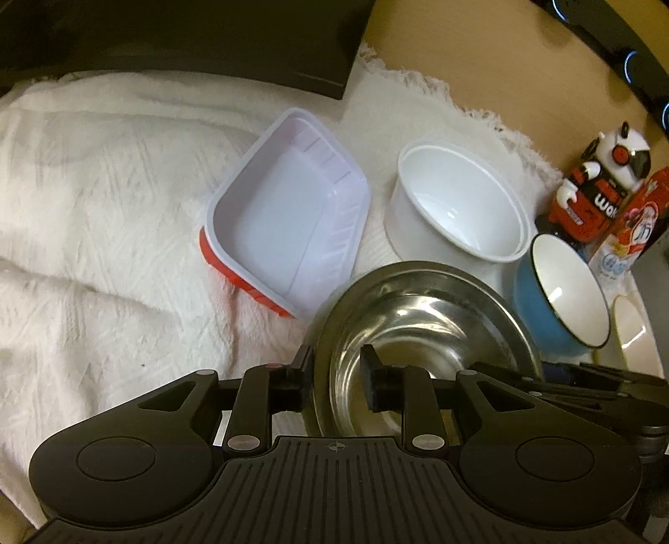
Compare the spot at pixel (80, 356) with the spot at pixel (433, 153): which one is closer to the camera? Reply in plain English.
The spot at pixel (80, 356) is nearer.

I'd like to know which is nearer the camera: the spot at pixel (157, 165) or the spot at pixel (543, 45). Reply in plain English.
the spot at pixel (157, 165)

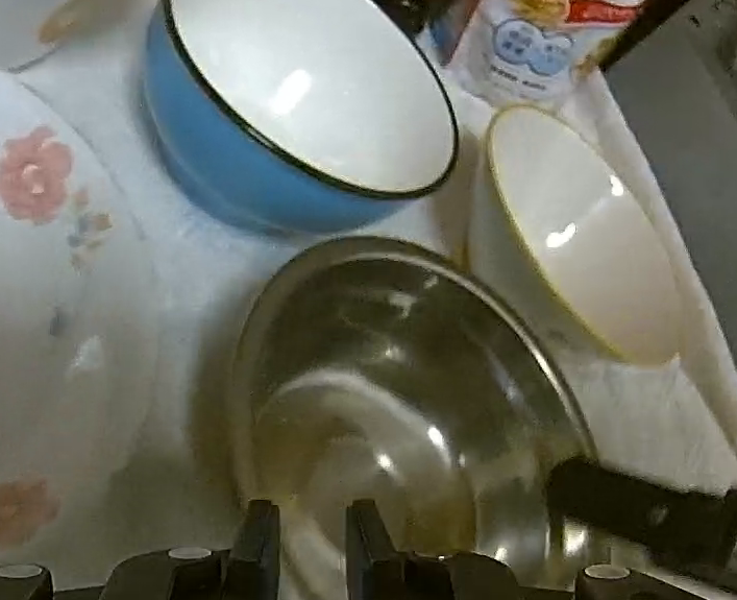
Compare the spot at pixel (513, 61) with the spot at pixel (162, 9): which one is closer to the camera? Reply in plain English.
The spot at pixel (162, 9) is nearer.

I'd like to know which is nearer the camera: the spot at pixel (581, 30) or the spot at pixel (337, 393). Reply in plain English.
the spot at pixel (337, 393)

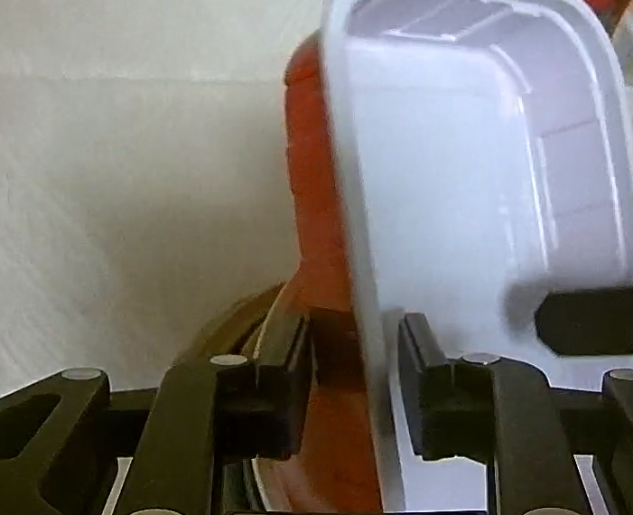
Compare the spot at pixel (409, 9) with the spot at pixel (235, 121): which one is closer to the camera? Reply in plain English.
The spot at pixel (409, 9) is nearer.

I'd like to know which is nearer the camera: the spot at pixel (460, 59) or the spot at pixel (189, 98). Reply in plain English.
the spot at pixel (460, 59)

